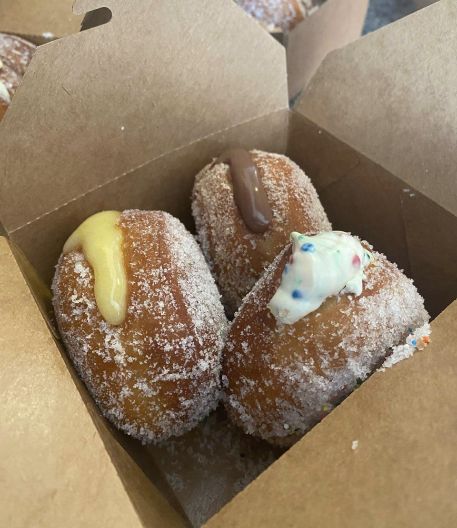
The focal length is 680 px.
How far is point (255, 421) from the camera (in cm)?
24.8
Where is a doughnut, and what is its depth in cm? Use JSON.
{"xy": [141, 321], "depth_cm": 23.9}
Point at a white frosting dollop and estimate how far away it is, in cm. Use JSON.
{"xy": [318, 273], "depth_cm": 21.5}
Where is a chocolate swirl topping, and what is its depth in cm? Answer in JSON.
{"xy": [248, 189], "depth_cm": 27.2}
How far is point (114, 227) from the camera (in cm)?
25.9
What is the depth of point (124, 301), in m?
0.24
